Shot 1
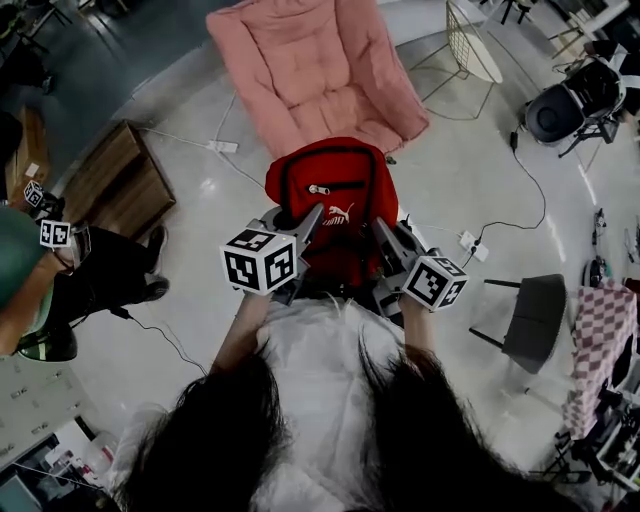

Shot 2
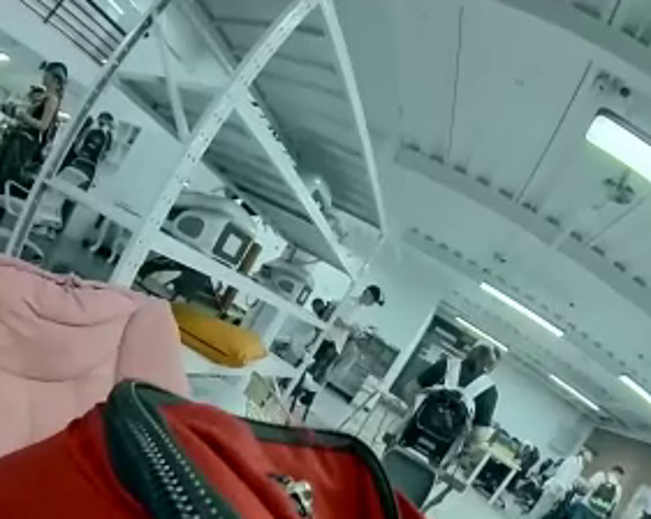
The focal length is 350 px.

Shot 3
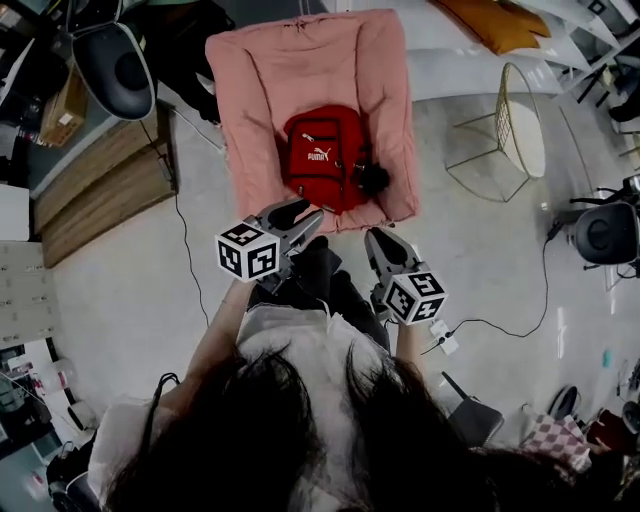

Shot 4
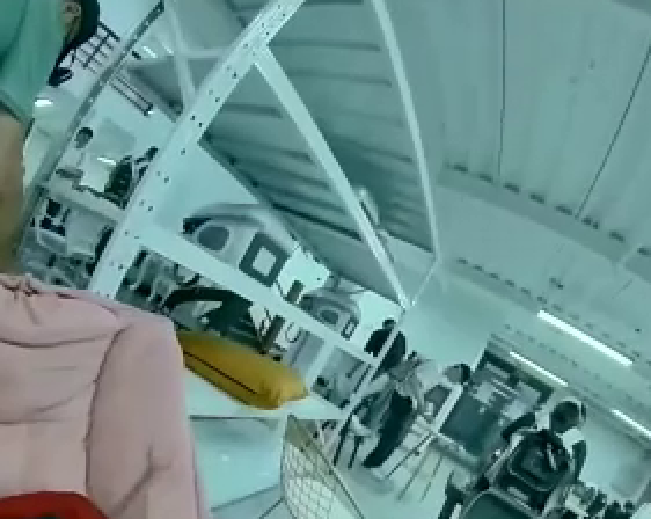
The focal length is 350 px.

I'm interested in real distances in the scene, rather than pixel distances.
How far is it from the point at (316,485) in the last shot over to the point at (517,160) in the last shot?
2.67m.
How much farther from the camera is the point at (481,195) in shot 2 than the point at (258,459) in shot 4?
1.52m.
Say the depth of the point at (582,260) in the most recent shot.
2.93m.
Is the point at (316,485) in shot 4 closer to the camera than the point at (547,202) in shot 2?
Yes.
